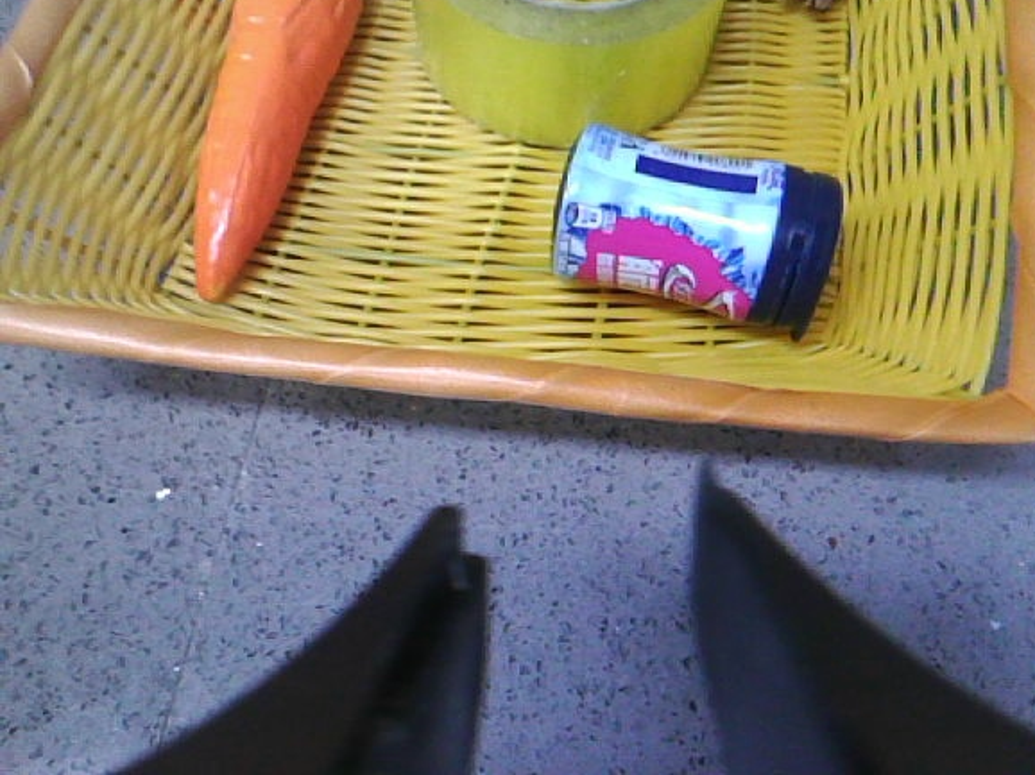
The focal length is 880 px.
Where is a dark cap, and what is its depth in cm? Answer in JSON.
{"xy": [799, 251], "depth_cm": 24.3}
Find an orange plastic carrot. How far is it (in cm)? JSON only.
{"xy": [273, 86], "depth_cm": 28.7}
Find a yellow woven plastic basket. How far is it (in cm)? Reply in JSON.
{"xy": [932, 185], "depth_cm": 26.9}
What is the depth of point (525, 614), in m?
0.248
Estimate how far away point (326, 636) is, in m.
0.082
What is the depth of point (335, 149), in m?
0.309
